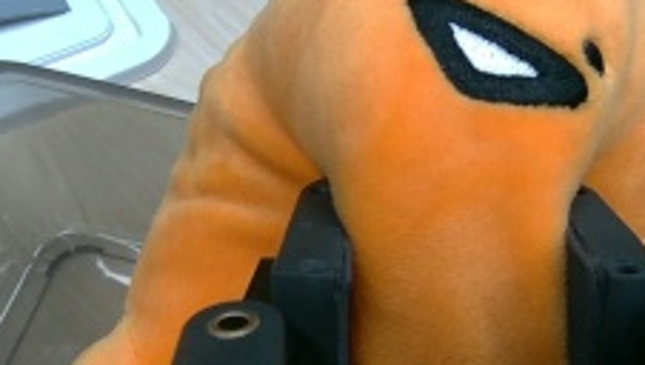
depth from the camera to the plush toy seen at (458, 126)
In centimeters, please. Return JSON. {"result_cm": 7.6}
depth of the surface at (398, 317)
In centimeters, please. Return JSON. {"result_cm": 7.9}
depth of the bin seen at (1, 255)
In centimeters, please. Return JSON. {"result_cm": 38.5}
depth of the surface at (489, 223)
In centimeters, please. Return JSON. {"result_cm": 7.6}
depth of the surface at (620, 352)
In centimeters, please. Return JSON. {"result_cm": 6.9}
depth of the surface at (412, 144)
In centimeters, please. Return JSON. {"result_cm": 7.7}
